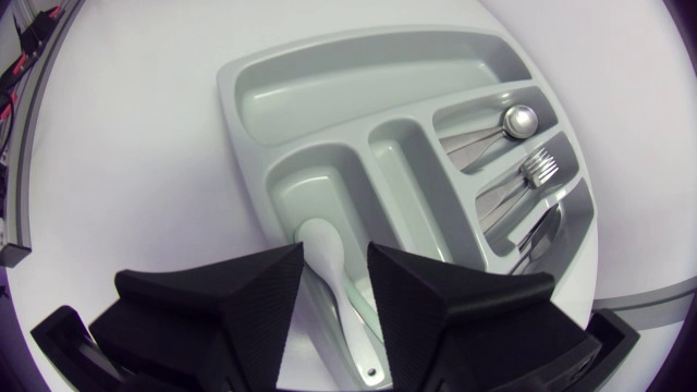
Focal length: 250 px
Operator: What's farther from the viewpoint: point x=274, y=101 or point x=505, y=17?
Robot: Point x=505, y=17
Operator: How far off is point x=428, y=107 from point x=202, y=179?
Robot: 17.0 cm
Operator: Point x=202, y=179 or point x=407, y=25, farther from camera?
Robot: Point x=407, y=25
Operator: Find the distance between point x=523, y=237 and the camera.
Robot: 17.8 cm
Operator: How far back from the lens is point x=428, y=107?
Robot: 16.4 cm
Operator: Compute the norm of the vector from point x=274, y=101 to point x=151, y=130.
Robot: 10.9 cm
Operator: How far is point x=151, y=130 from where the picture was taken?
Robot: 15.9 cm
